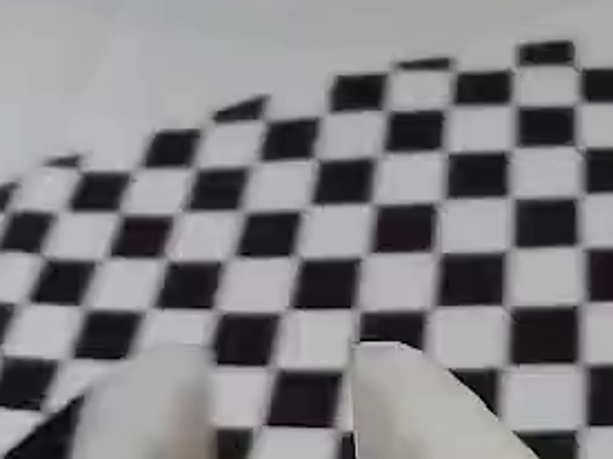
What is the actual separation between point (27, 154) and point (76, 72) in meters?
0.045

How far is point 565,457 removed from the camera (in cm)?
27.6

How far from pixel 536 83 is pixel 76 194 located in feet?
0.493

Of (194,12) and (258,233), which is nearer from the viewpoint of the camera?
(258,233)

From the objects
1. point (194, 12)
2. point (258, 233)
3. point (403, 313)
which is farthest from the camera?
point (194, 12)

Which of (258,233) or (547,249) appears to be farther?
(258,233)

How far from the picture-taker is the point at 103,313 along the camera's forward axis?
1.130 feet

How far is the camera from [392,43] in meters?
0.409

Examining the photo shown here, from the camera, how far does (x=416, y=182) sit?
356 millimetres

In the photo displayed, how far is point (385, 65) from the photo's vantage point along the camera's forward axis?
15.71 inches

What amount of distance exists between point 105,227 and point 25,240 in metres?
0.026

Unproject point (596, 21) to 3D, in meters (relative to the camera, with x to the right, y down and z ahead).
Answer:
(0.098, -0.069, 0.395)

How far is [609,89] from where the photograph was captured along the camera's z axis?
36.7cm

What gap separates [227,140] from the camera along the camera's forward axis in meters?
0.389

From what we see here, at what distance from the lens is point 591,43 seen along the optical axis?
38.7 cm

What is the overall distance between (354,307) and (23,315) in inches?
3.87

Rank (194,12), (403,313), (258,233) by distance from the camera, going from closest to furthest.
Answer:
(403,313), (258,233), (194,12)

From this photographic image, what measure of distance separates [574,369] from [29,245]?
0.569 feet

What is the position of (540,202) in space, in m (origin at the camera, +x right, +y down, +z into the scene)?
(0.066, -0.007, 0.339)

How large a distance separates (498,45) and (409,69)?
3.1cm

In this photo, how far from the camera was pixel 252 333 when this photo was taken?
12.92 inches

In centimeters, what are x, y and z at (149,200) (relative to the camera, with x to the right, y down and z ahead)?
(-4.8, -0.9, 37.7)
